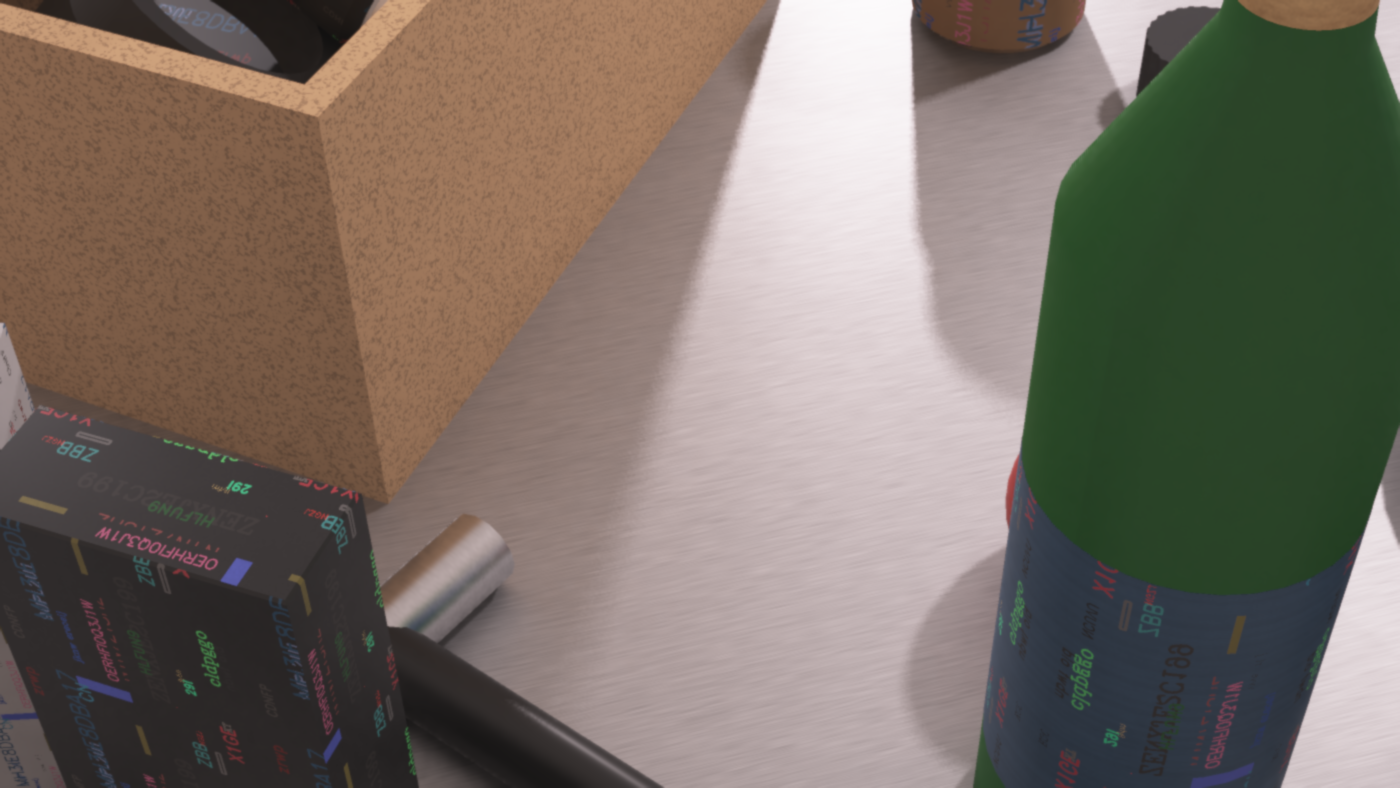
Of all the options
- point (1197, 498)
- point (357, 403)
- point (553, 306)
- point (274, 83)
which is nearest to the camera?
point (1197, 498)

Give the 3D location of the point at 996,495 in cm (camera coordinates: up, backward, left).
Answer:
(-3.6, -70.9, -10.6)

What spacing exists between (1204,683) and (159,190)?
36.4cm

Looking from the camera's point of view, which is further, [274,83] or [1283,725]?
[274,83]

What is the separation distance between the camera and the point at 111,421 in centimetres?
74.2

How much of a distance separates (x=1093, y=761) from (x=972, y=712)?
0.365 ft

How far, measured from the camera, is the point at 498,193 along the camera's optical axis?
0.72 m

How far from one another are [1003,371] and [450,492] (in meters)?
0.21

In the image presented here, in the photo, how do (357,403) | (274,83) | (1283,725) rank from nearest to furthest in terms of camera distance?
1. (1283,725)
2. (274,83)
3. (357,403)

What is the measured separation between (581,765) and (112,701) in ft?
0.49

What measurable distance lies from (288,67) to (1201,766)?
417 millimetres

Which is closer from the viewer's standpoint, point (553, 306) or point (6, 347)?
point (6, 347)

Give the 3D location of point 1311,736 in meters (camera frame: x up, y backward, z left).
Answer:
(-0.109, -0.633, -0.194)

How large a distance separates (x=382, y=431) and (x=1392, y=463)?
361 millimetres

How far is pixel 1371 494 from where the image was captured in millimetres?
474

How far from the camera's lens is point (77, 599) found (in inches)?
19.00

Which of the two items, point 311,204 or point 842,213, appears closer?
point 311,204

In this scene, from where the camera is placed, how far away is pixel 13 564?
482 millimetres

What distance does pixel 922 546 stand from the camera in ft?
2.27

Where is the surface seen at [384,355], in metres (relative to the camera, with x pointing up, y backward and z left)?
(0.013, -0.675, 0.107)

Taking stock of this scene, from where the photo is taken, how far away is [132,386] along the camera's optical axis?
72.9 cm

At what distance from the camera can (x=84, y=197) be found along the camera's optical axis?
666 mm

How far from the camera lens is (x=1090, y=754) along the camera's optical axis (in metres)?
0.53
